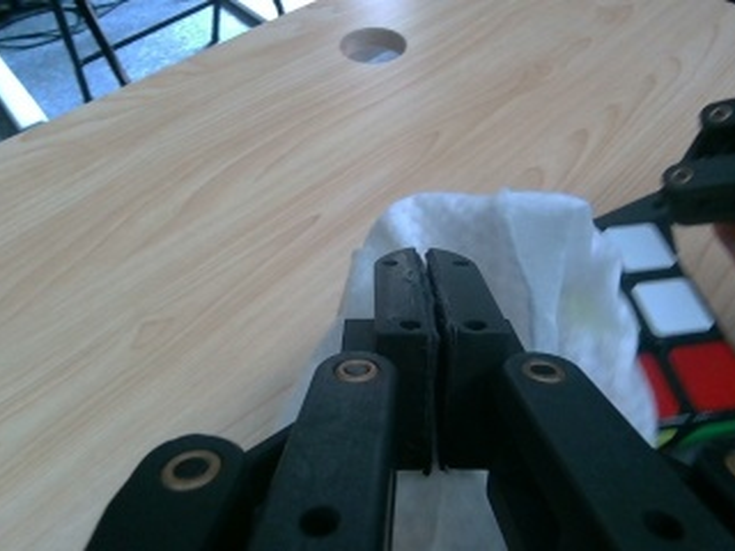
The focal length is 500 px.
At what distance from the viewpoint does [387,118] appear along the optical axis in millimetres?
321

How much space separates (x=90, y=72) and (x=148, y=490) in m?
1.617

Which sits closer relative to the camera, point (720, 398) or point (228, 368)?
point (720, 398)

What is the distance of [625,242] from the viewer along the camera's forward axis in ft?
0.421

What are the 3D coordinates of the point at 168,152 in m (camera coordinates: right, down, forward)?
(-0.122, -0.076, 0.308)

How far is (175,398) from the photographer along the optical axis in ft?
0.703

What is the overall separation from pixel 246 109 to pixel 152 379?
19.2 cm

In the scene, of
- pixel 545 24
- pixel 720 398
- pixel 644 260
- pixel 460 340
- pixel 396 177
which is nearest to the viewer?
pixel 460 340

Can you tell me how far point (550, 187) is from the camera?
28.1 cm

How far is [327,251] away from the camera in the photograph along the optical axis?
259 mm

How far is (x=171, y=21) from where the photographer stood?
146.8 centimetres

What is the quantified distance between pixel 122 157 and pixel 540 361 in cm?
30.5

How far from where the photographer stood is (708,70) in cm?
34.5

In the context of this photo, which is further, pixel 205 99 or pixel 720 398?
pixel 205 99

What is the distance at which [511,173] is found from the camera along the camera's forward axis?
0.948 ft

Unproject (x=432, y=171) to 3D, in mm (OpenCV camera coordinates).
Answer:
(38, -61, 292)

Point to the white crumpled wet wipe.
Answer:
(529,265)

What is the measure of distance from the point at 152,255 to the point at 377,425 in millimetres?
232
